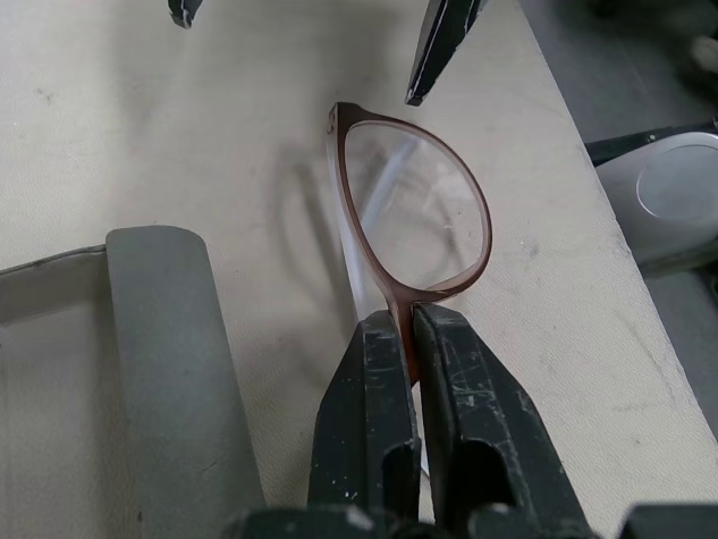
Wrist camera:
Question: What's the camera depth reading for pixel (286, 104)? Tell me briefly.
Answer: Close to 15.2 cm.

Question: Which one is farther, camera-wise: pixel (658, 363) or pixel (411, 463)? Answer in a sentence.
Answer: It's pixel (658, 363).

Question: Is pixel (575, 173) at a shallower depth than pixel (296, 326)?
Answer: no

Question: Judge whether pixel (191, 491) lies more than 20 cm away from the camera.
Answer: no

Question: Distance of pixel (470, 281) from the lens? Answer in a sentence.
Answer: That's 13.2 cm.

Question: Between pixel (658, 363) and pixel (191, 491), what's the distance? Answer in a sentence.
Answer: It comes to 13.2 cm.

